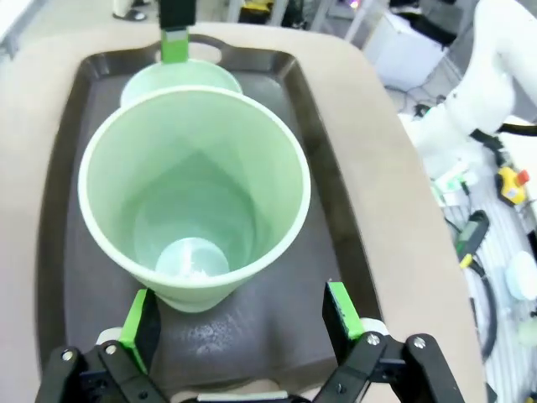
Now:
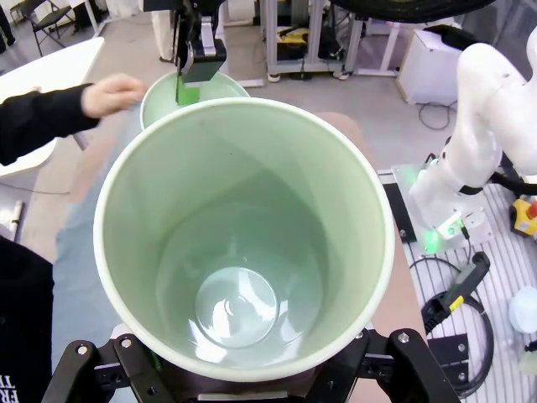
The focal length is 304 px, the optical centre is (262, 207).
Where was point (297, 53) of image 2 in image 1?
[259, 18]
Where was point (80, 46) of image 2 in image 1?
out of view
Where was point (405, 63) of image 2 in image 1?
[368, 44]
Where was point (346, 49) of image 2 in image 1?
[309, 22]
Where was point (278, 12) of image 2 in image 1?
out of view
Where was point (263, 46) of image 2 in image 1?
[223, 10]
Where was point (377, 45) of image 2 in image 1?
[337, 28]
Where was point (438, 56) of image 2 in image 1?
[405, 39]
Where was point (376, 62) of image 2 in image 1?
hidden
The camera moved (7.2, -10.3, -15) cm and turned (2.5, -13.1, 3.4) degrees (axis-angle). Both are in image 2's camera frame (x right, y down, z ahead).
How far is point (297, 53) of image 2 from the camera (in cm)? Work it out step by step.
Same point in image 1: (259, 18)
Lens distortion: too large to triangulate
Depth by eye ≈ 189.1 cm
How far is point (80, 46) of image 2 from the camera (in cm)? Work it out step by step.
Same point in image 1: out of view, so can't triangulate
Depth by eye ≈ 85.0 cm
